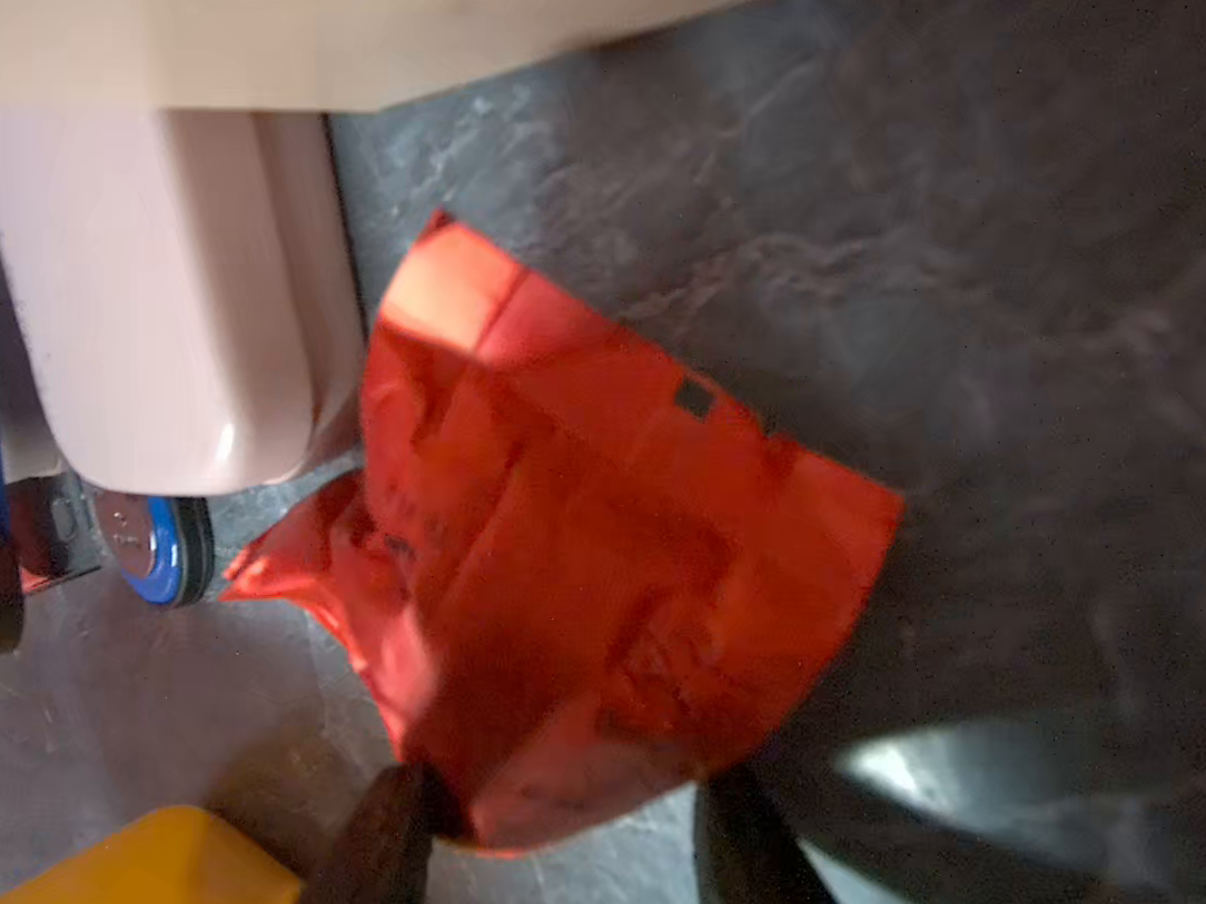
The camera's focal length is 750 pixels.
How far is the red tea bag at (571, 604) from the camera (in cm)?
8.3
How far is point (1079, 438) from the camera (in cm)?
6.9
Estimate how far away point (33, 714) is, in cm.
29.6
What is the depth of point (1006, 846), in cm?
8.0
